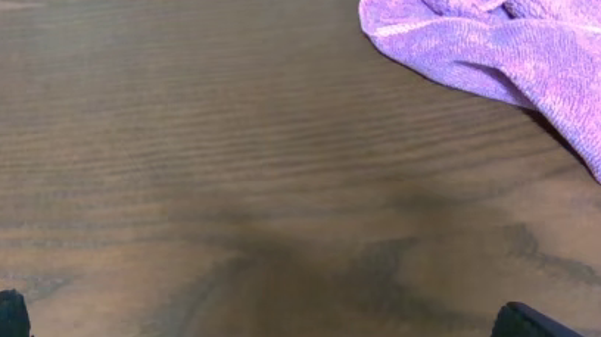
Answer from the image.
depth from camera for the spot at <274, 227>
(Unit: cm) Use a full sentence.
In camera coordinates, the spot at <274, 227> has a depth of 22.8 cm.
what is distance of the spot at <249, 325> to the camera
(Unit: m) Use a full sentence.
From the lens, the spot at <249, 325> is about 0.204 m away.
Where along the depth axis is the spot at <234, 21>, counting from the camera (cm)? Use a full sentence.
The spot at <234, 21> has a depth from the camera of 29.3 cm.
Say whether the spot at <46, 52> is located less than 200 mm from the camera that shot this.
No
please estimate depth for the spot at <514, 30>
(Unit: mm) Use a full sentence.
The z-distance from the camera to the spot at <514, 30> is 248 mm.
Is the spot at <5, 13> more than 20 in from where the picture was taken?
No
